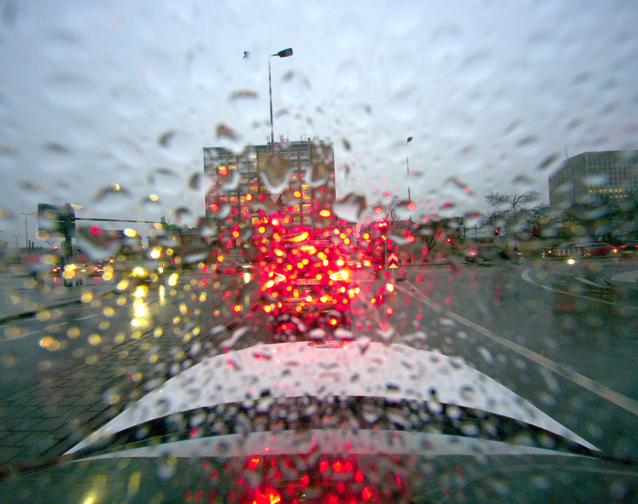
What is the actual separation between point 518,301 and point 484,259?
15491 millimetres

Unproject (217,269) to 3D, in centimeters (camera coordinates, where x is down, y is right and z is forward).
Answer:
(203, -1138, 2556)

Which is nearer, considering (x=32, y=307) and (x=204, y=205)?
(x=32, y=307)

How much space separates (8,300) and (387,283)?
18.5 m

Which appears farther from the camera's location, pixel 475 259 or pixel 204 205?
pixel 204 205

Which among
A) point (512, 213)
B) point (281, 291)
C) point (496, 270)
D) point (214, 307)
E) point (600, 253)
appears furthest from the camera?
point (512, 213)

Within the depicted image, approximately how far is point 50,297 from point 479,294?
18.7 metres

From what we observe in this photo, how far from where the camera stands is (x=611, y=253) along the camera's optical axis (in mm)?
23833

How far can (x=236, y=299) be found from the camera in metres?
7.30

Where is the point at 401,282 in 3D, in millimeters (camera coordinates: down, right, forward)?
(1621, 3985, 12234)

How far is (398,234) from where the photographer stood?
50.5 ft

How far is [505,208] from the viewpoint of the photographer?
42.6 meters

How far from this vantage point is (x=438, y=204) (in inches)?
457

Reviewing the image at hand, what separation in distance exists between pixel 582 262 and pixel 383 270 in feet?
74.2

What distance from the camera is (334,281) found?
484 centimetres

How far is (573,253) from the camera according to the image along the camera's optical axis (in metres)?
22.0

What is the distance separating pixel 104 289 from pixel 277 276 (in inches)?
584

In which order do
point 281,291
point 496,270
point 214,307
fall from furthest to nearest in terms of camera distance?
1. point 496,270
2. point 214,307
3. point 281,291

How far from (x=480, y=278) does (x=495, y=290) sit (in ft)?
9.57

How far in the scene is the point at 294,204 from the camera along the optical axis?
12886 mm

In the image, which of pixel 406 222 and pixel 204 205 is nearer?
pixel 406 222

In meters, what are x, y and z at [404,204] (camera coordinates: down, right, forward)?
(-2.88, 5.13, 15.05)

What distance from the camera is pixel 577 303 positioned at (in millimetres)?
6556
